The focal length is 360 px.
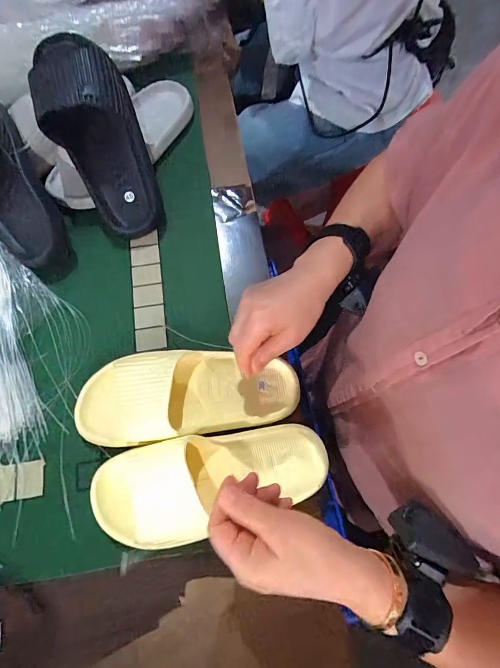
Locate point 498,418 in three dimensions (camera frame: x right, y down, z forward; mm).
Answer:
(164, 56, 237)

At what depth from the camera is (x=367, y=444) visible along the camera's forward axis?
1.299 ft

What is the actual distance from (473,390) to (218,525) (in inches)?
8.48

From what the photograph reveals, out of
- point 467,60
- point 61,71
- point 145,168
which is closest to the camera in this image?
point 61,71

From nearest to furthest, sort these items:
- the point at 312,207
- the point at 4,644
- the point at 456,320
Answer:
the point at 456,320, the point at 4,644, the point at 312,207

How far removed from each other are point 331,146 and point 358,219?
13.08 inches

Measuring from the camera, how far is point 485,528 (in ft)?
0.860

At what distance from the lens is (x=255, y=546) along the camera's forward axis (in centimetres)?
26.9

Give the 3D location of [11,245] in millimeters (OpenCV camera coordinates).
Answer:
(-321, -119, 484)

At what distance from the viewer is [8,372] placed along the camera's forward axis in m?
0.439

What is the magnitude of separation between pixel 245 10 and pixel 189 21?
0.696 feet

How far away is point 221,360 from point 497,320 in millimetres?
286

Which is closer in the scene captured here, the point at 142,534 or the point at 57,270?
the point at 142,534

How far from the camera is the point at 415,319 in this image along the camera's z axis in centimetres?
29.1

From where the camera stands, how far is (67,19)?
0.548 metres

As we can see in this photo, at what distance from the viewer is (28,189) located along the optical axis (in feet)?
1.560

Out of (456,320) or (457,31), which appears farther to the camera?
(457,31)

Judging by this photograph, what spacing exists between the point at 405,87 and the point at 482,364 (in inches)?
24.77

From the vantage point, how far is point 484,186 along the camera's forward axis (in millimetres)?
253

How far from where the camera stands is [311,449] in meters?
0.397

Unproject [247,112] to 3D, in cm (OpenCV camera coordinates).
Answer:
(-0.4, -39.4, 63.9)

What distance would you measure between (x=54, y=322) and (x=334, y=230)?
0.368 metres

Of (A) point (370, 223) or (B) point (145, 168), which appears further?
(B) point (145, 168)
